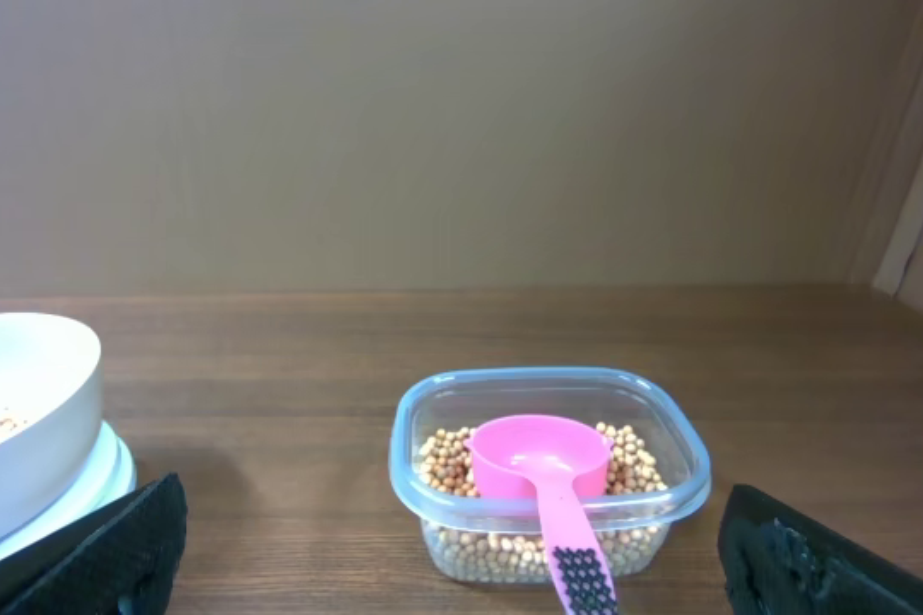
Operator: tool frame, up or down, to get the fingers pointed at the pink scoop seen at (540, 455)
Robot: down
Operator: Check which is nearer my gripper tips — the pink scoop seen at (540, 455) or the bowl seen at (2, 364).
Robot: the pink scoop
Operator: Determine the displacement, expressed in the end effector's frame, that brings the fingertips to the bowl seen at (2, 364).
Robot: left: 28.6 cm, down: 10.5 cm and forward: 22.5 cm
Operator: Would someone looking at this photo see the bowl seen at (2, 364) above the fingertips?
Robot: yes
